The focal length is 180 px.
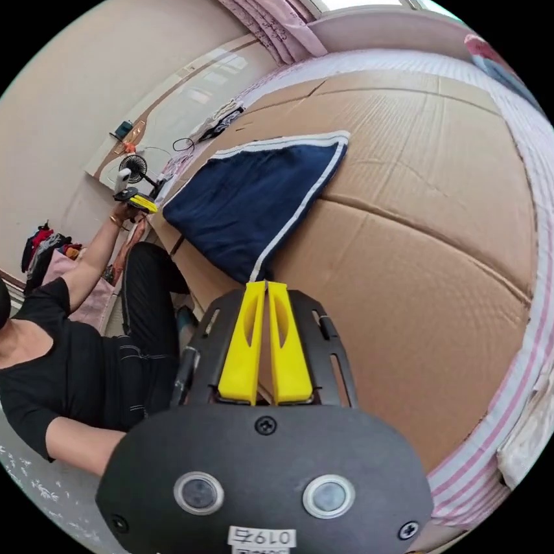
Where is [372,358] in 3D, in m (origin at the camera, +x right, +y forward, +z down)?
(0.143, 0.234, 0.118)

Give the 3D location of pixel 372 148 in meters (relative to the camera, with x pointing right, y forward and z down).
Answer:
(0.268, 0.400, -0.360)

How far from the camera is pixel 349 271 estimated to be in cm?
30.9

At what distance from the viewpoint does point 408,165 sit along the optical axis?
320 millimetres

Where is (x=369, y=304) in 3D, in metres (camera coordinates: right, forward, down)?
(0.147, 0.269, 0.043)

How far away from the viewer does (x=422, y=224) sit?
0.872ft

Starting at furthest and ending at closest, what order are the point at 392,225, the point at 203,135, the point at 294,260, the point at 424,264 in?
the point at 203,135 > the point at 294,260 > the point at 392,225 > the point at 424,264

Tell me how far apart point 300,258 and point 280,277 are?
0.193ft

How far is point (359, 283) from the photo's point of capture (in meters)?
0.292

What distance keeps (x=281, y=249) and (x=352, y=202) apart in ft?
0.623

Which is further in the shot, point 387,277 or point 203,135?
point 203,135

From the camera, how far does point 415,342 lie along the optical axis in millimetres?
209

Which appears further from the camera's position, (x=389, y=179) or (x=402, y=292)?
(x=389, y=179)

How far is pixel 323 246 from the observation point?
1.176 ft

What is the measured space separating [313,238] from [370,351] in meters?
0.245

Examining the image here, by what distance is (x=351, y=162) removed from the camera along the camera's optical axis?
41.4 centimetres

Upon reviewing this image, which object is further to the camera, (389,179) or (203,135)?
(203,135)

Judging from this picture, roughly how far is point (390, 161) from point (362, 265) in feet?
0.992

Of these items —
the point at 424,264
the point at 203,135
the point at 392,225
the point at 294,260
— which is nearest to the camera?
the point at 424,264

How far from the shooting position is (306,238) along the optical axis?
386 millimetres

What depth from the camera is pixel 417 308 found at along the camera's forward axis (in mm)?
226

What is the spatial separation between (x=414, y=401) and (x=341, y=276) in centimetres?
23.5

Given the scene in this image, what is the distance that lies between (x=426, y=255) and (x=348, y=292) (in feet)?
0.496
